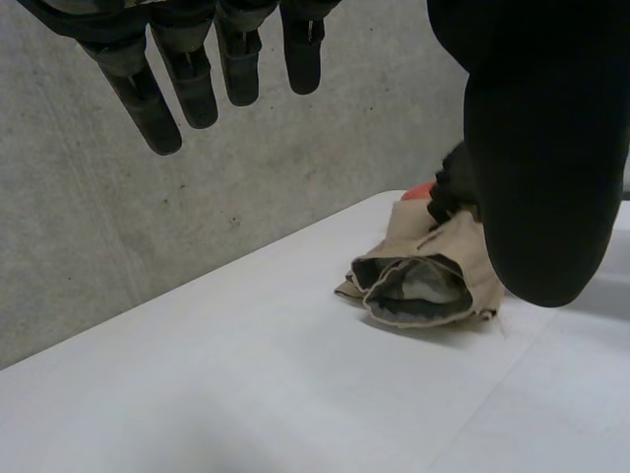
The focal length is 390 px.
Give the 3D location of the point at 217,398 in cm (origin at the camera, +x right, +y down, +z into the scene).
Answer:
(-10.0, 16.0, 38.8)

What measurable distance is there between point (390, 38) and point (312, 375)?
2.838ft

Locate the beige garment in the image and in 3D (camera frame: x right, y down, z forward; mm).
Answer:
[422, 281], at (120, 47, 434)

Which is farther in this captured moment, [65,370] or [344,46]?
[344,46]

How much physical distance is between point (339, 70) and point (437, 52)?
15.01 inches

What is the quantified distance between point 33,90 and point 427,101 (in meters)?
0.91

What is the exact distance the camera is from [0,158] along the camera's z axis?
0.52m

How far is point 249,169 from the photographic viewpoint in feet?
2.49

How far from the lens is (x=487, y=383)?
0.33 m

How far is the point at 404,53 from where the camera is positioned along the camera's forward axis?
987 millimetres

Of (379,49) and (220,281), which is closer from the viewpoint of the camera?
(220,281)

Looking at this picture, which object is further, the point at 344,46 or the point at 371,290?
the point at 344,46

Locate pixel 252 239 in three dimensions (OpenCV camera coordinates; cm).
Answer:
(-12.9, 0.0, 78.7)

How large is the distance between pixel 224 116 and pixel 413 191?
376 mm

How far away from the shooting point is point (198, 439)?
1.121ft

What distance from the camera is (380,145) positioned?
0.98 m

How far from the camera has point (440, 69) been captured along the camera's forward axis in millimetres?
1092

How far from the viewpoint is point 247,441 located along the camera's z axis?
1.079 feet
